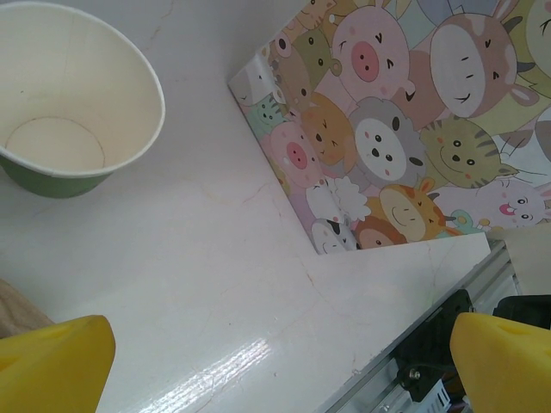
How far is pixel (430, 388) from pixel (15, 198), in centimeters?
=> Close to 48.6cm.
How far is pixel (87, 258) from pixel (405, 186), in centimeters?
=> Close to 24.2cm.
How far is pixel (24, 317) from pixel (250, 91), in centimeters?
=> Close to 25.7cm.
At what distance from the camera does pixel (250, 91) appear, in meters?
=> It's 0.335m away.
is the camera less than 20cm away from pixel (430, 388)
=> No.
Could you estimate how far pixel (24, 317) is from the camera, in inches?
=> 7.3in from the camera.
